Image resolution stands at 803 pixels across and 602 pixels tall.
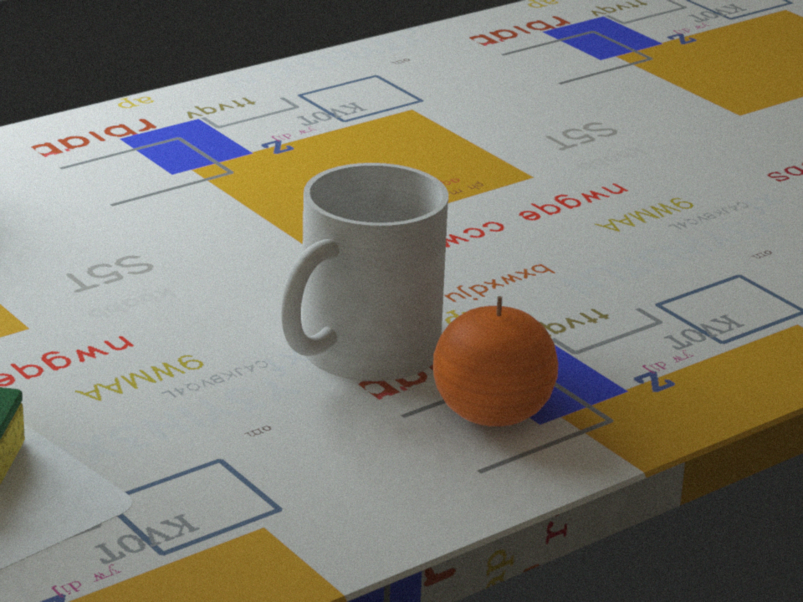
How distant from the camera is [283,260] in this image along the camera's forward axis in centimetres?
123.2

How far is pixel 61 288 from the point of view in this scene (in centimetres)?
119.4

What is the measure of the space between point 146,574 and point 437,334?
0.784 feet

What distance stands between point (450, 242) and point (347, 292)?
0.578 feet

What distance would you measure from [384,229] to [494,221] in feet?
0.724

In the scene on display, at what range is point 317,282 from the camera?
1.104m

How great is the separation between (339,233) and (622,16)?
57.7 centimetres

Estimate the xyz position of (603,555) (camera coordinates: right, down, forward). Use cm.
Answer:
(22.1, 27.8, 236.6)

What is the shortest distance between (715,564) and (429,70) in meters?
1.029

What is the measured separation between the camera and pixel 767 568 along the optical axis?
2355 millimetres

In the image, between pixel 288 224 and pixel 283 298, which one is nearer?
pixel 283 298

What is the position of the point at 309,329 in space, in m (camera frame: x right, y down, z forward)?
(-0.048, 0.015, 1.123)

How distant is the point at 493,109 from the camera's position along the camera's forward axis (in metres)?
1.434

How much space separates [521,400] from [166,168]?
0.371 m

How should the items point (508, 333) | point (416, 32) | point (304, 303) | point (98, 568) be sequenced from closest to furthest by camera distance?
point (98, 568), point (508, 333), point (304, 303), point (416, 32)

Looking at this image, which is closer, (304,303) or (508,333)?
(508,333)

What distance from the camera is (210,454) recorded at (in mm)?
1049

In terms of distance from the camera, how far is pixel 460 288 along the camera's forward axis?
3.969 feet

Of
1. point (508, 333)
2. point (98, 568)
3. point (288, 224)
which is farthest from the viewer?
point (288, 224)

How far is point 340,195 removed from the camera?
113.8 cm

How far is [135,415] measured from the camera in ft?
3.540

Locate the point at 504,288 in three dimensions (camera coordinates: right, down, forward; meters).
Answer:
(0.058, -0.007, 1.211)
